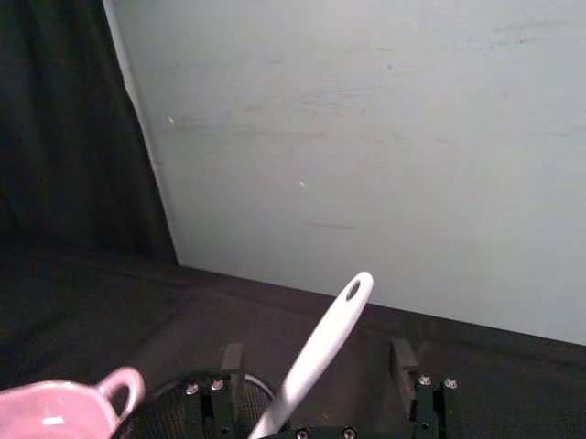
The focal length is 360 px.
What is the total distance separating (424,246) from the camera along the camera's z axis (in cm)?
69.2

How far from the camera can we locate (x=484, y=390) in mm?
297

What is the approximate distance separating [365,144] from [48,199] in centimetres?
70.1

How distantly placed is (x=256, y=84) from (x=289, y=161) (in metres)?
0.163

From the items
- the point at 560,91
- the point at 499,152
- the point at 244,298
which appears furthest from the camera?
the point at 499,152

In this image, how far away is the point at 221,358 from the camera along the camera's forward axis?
1.254 feet

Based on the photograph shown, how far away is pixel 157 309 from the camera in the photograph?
1.500ft

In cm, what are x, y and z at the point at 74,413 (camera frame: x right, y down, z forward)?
(-16.0, 14.2, 26.2)

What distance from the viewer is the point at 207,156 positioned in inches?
32.86

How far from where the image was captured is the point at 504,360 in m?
0.320

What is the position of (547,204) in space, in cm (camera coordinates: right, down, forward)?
(40.6, -2.6, 57.0)

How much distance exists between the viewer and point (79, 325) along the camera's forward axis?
44.6 cm

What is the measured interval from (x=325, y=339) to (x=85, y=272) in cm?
51.5

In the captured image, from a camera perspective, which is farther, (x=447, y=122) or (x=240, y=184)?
(x=240, y=184)

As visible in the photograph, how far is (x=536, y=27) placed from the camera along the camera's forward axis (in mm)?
486

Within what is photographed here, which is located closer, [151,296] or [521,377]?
[521,377]

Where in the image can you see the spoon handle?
(321, 352)

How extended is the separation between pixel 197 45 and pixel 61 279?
506mm
